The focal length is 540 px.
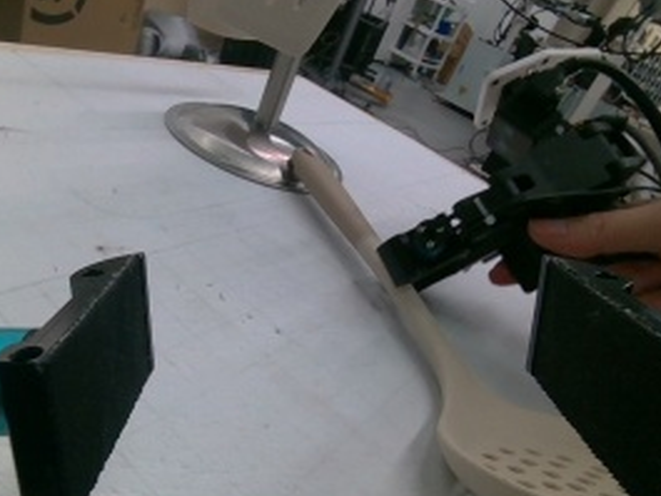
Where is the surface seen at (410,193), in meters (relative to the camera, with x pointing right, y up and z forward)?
(0.071, 0.050, 0.500)

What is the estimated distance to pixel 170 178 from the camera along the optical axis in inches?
13.00

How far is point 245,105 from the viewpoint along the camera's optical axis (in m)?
0.521

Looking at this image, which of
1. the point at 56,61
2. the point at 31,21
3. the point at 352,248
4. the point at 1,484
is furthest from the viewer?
the point at 31,21

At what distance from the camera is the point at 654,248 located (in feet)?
0.828

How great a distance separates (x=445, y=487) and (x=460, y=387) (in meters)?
0.052

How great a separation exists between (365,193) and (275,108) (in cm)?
9.9

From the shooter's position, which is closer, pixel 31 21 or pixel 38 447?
pixel 38 447

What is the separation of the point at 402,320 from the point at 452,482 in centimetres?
10.0

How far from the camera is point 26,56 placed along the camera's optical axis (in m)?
0.402

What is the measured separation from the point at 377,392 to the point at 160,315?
100mm

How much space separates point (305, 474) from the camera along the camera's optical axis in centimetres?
18.4

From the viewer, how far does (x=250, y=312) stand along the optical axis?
0.248 meters

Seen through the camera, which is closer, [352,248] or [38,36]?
[352,248]

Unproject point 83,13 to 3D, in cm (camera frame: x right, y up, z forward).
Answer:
(-80.4, 76.3, 171.7)

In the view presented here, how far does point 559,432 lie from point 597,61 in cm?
18.9

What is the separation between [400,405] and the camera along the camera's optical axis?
0.779ft

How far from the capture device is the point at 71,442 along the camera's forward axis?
66mm

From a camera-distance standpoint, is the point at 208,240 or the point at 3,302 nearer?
the point at 3,302

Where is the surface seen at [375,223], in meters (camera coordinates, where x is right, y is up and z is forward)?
(0.032, 0.018, 0.402)

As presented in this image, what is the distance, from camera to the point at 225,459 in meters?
0.175

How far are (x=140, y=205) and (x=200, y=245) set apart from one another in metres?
0.042

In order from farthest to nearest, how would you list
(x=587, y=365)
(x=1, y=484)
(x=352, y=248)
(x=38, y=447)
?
(x=352, y=248) → (x=1, y=484) → (x=587, y=365) → (x=38, y=447)
